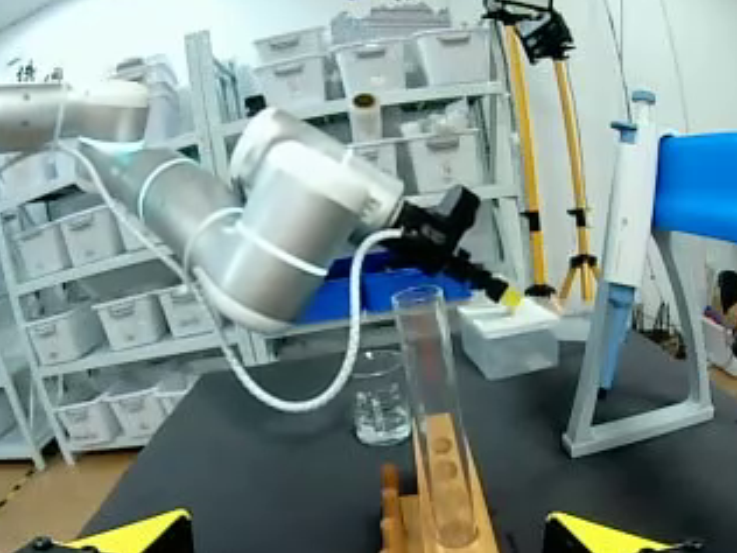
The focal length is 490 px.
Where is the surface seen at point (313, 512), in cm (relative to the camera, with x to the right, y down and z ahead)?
(-4.7, 19.8, 38.1)

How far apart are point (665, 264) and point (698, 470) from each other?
17.8 cm

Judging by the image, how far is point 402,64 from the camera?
5.983 ft

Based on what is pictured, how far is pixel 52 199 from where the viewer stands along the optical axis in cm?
226.7

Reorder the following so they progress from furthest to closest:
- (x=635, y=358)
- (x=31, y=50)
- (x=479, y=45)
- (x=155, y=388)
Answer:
(x=31, y=50), (x=155, y=388), (x=479, y=45), (x=635, y=358)

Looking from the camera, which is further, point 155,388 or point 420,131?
point 155,388

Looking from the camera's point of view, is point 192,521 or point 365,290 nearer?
point 192,521

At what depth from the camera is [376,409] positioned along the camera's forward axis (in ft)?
1.522

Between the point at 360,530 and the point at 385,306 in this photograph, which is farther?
the point at 385,306

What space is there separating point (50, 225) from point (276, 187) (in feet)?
6.631

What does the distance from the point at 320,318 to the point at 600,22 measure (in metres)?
2.169

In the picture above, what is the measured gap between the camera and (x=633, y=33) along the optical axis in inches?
87.89

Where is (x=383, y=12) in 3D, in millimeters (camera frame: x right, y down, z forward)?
(72, -1336, 2226)

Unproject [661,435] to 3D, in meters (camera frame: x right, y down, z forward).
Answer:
(0.276, 0.139, 0.384)

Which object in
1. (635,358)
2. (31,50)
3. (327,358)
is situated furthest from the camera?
(31,50)

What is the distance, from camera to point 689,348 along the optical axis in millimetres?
385

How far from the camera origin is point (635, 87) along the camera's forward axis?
228.6 centimetres

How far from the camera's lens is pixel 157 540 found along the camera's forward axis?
0.078 meters

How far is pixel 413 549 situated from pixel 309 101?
188.2 cm

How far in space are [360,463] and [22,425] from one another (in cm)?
249.0

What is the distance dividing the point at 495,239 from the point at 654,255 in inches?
36.74

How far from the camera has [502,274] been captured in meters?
2.226

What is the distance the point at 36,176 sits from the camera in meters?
1.870
